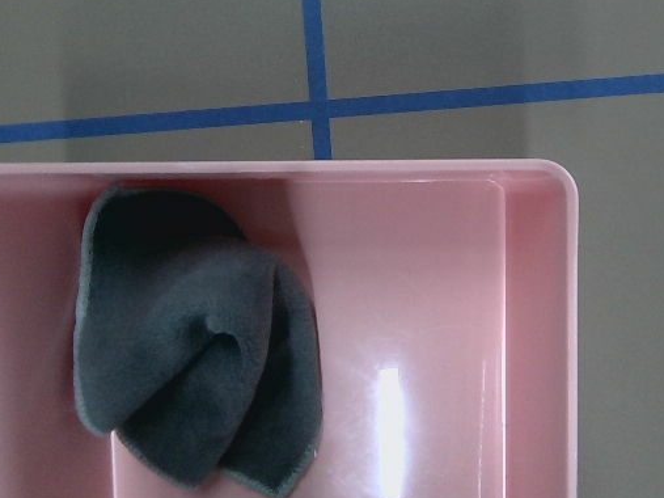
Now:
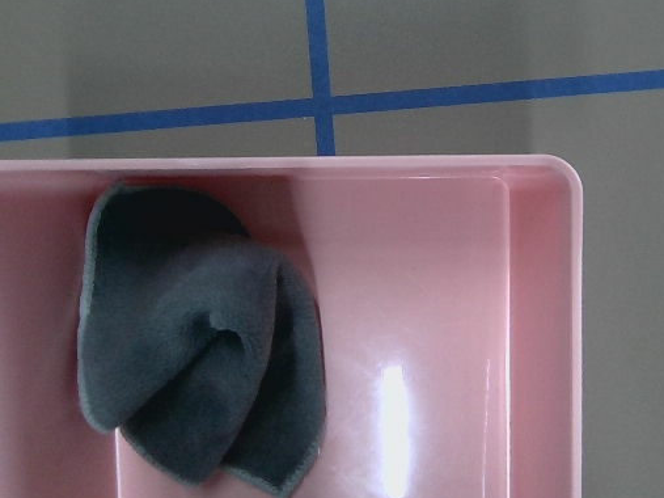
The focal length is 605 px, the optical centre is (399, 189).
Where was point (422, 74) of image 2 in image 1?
[418, 77]
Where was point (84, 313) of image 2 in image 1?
[80, 316]
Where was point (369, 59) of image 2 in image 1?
[366, 63]
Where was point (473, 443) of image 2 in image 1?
[469, 445]
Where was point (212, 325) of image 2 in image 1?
[209, 328]
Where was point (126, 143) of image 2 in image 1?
[123, 146]
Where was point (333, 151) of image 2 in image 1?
[329, 154]
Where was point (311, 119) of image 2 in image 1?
[307, 123]
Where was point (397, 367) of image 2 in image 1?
[393, 370]
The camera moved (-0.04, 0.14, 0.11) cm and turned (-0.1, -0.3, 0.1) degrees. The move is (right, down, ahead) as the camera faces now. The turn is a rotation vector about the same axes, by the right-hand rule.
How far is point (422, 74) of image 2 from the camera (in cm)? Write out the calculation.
In image 1: (418, 77)
Lens distortion: small
With the camera's turn undone = (418, 77) rotated by (0.1, 0.3, -0.1) degrees = (421, 76)
Disparity in y = 76 - 74 = 2 px, too small to triangulate
Estimated depth ≈ 32.8 cm
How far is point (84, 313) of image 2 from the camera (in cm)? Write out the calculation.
In image 1: (80, 316)
Lens distortion: small
With the camera's turn undone = (80, 316) rotated by (0.1, 0.3, -0.1) degrees = (84, 315)
Disparity in y = 315 - 313 = 2 px, too small to triangulate
Estimated depth ≈ 31.1 cm
